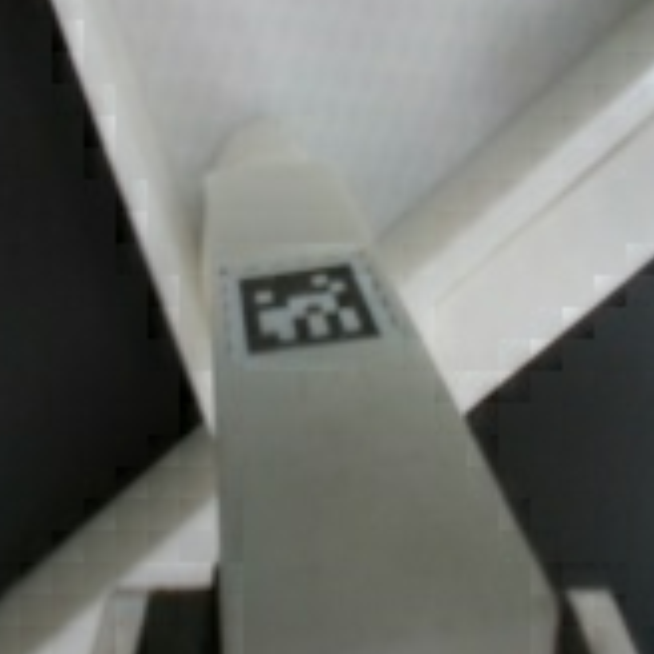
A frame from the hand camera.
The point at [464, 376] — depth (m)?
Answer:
0.170
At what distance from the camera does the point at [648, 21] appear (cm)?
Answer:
17.5
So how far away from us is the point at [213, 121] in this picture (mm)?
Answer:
170
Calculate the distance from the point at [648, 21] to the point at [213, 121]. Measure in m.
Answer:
0.121
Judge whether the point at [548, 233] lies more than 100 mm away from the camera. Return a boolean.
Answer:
True
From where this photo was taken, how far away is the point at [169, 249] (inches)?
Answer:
5.8
